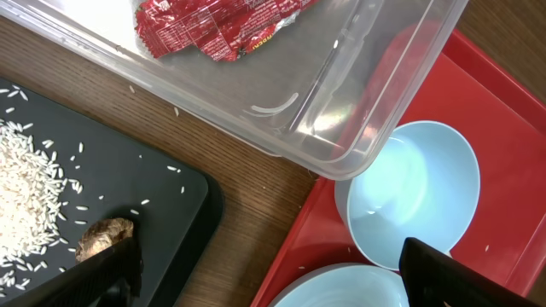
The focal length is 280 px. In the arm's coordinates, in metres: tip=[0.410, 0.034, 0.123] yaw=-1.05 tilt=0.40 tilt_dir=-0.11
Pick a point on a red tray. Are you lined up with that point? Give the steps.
Red tray: pixel (471, 97)
Going straight down, the gripper lands at: (232, 173)
Gap right in the image ≈ 0.230 m
Gap up in the image ≈ 0.067 m
Image right, in the arm's axes = (cos(yaw), sin(yaw)) = (cos(-1.05), sin(-1.05)) = (0.498, -0.867)
Image up, in the arm's axes = (-sin(yaw), cos(yaw)) = (0.867, 0.498)
Move = gap right × image right + gap up × image up = 0.230 × (0.498, -0.867) + 0.067 × (0.867, 0.498) = (0.173, -0.166) m
Target = tip + move = (0.410, 0.034) + (0.173, -0.166) = (0.583, -0.132) m
Distance to move = √(0.173² + (-0.166)²) = 0.240 m
Lined up (within 0.02 m)? 0.240 ≥ 0.02, so no
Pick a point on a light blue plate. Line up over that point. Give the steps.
Light blue plate: pixel (345, 285)
Going straight down, the gripper lands at: (232, 173)
Gap right in the image ≈ 0.104 m
Gap up in the image ≈ -0.110 m
Image right, in the arm's axes = (cos(yaw), sin(yaw)) = (cos(-1.05), sin(-1.05)) = (0.498, -0.867)
Image up, in the arm's axes = (-sin(yaw), cos(yaw)) = (0.867, 0.498)
Move = gap right × image right + gap up × image up = 0.104 × (0.498, -0.867) + (-0.110) × (0.867, 0.498) = (-0.044, -0.145) m
Target = tip + move = (0.410, 0.034) + (-0.044, -0.145) = (0.366, -0.111) m
Distance to move = √((-0.044)² + (-0.145)²) = 0.152 m
Lined up already (within 0.02 m)? 0.152 ≥ 0.02, so no
